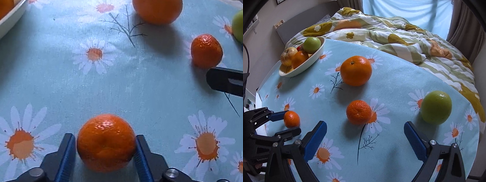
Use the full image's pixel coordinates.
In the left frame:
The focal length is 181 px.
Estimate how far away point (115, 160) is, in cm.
10.0
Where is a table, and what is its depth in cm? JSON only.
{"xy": [53, 95], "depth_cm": 14.3}
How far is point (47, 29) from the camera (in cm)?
17.4
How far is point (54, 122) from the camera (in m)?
0.133
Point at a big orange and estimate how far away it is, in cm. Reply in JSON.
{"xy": [157, 1], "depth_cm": 15.9}
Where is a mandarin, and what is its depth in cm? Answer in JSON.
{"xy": [106, 146], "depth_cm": 9.9}
